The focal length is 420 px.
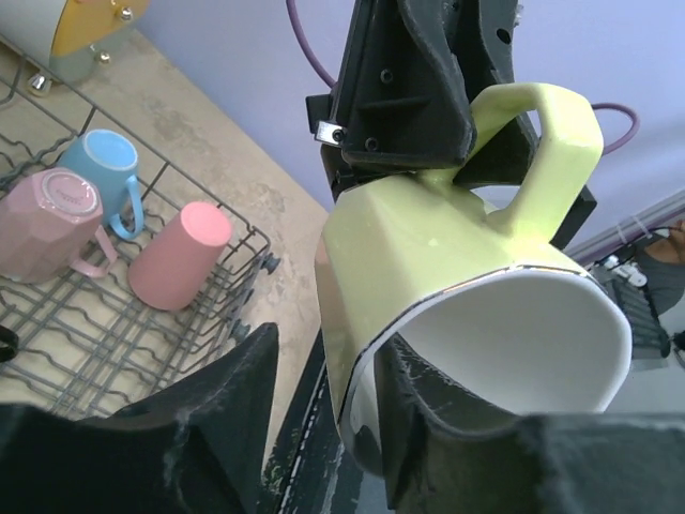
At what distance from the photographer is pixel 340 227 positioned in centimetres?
15.4

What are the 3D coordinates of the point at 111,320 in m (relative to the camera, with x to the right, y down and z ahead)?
(-0.271, 0.069, 0.474)

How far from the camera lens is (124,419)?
0.07 meters

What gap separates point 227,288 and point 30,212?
28.0cm

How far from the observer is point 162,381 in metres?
0.48

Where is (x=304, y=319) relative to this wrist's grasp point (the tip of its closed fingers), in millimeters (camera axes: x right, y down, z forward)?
(-64, 74, 549)

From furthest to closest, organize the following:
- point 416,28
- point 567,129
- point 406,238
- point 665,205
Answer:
1. point 665,205
2. point 416,28
3. point 406,238
4. point 567,129

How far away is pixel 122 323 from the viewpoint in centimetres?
48.2

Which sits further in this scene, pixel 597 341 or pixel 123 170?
pixel 123 170

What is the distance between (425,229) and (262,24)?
2.605ft

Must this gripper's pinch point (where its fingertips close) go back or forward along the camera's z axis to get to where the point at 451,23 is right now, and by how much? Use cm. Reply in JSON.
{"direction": "forward", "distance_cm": 3.5}

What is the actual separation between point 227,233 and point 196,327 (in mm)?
152

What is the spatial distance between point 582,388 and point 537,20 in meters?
0.78

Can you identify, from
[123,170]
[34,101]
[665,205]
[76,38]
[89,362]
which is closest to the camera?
[89,362]

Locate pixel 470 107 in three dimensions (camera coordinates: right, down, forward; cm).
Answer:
(4.1, -5.1, 13.9)

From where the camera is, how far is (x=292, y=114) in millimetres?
846

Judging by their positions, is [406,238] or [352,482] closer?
[406,238]

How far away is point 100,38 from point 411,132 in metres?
0.58

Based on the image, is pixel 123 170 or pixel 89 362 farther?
pixel 123 170

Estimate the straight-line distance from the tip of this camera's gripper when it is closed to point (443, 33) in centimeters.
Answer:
11.7

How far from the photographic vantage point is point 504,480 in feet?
0.12

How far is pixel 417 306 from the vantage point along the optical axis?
94mm

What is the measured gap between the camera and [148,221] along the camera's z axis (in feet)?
1.90

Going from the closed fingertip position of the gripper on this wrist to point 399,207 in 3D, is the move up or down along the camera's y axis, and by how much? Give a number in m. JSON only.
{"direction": "up", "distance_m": 0.042}

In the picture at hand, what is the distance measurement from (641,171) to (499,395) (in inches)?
34.56

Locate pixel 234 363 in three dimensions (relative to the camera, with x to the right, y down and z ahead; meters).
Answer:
(-0.027, 0.025, 0.100)

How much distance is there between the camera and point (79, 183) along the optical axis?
1.310 feet
